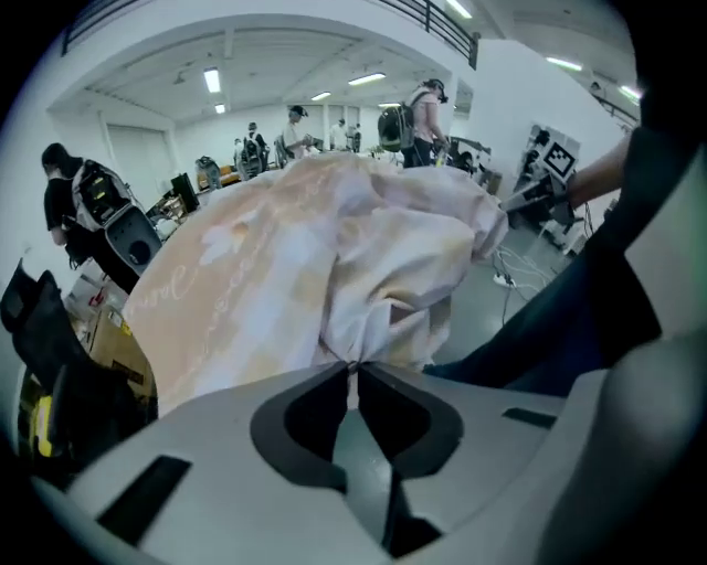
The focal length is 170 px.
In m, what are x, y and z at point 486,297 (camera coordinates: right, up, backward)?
(1.079, -0.120, -1.132)

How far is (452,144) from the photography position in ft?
6.564

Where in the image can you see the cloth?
[331, 244]

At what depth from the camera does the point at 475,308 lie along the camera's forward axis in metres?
1.069

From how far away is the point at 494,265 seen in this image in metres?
1.401

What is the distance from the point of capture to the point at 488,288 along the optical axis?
46.85 inches

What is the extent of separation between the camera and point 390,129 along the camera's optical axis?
1122mm

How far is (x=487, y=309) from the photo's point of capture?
3.457 feet

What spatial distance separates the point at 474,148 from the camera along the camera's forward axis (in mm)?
1854

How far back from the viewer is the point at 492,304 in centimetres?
108.4
